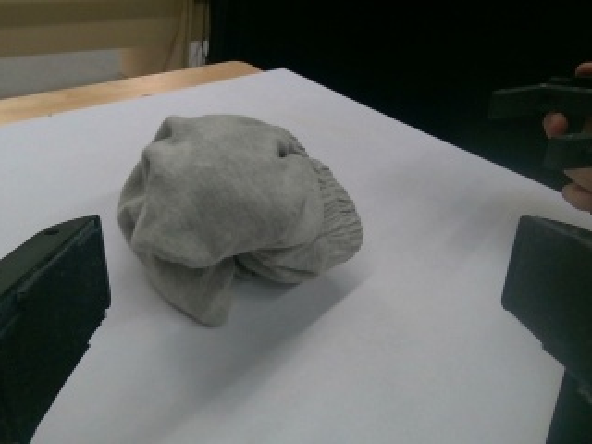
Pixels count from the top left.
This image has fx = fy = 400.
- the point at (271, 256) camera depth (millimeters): 236
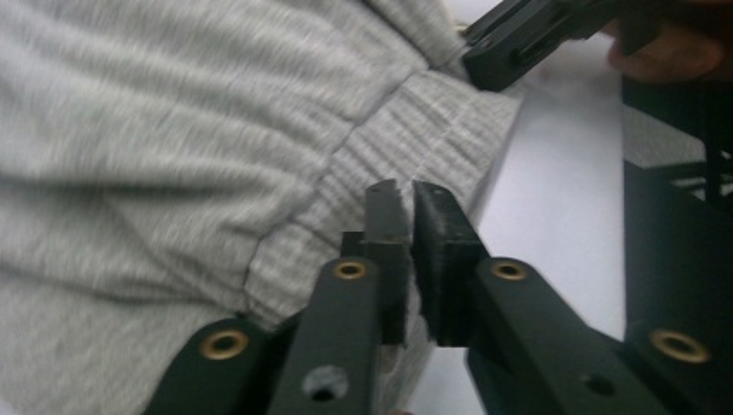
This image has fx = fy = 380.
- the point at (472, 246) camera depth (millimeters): 77
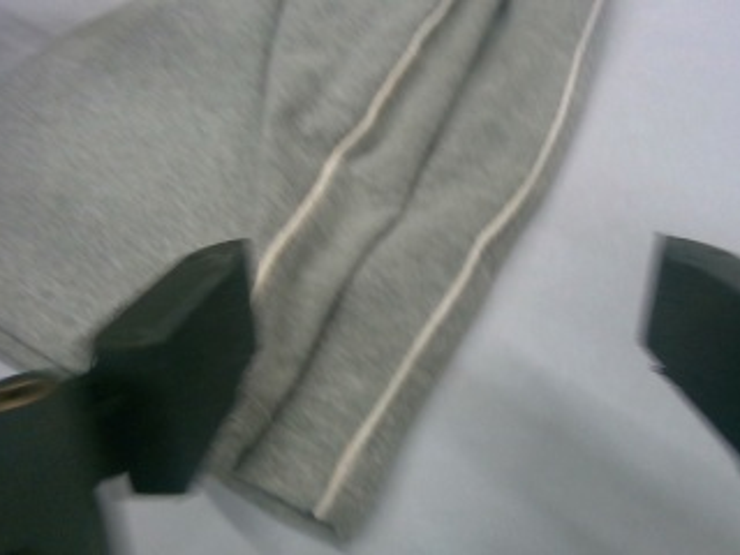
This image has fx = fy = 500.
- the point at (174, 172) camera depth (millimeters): 198
